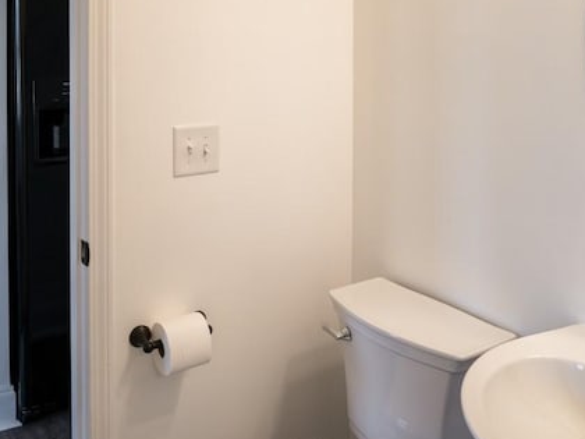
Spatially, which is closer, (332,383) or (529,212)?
(529,212)

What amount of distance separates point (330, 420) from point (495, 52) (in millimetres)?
1133

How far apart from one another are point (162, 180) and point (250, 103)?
0.30 metres

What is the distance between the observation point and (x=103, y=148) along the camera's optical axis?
4.91ft

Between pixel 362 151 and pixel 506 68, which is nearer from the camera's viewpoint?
pixel 506 68

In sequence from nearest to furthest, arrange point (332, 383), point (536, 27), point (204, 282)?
point (536, 27) → point (204, 282) → point (332, 383)

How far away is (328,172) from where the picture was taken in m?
1.89

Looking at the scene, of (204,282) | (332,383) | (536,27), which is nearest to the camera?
(536,27)

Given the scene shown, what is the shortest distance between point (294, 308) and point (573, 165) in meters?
0.83

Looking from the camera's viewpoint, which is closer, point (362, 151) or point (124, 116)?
point (124, 116)

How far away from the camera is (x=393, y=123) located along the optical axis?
70.1 inches

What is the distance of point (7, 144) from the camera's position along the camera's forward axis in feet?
8.05

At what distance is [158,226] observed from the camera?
161 centimetres

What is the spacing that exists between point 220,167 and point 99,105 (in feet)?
1.11

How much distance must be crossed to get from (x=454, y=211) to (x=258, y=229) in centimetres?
49

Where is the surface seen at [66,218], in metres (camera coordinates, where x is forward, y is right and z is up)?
(2.55, -0.82, 0.01)

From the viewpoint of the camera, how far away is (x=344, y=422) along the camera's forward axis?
2.06 m

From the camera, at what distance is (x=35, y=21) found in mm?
2364

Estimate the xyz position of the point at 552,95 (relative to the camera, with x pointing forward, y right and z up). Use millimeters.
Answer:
(1397, 514, 246)

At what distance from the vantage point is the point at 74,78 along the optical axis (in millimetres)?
1507

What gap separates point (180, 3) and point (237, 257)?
0.62 m

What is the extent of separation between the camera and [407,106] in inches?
68.1

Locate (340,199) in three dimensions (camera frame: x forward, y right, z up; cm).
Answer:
(193, 13, 5)
